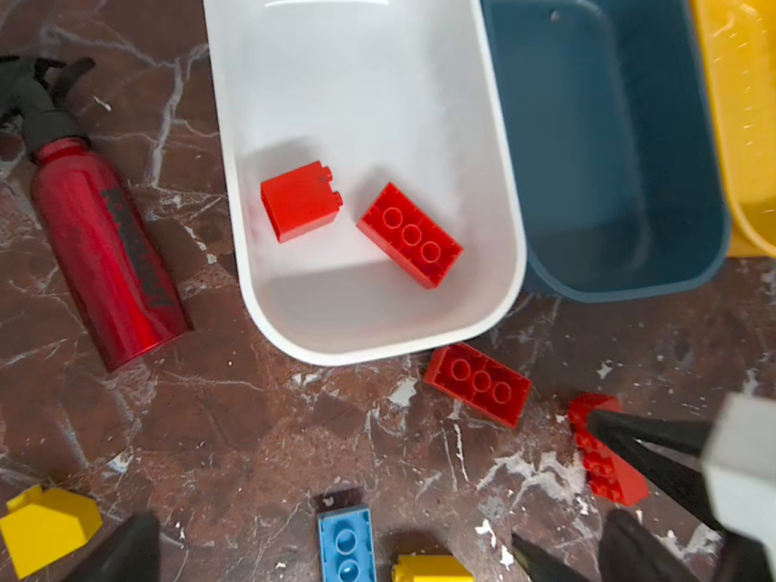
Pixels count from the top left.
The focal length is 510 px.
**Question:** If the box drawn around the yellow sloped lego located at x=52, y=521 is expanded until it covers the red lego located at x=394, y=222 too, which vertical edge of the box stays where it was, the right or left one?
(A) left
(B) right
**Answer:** (A)

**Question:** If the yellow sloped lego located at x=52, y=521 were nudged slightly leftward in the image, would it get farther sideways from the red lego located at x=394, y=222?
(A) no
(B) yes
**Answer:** (B)

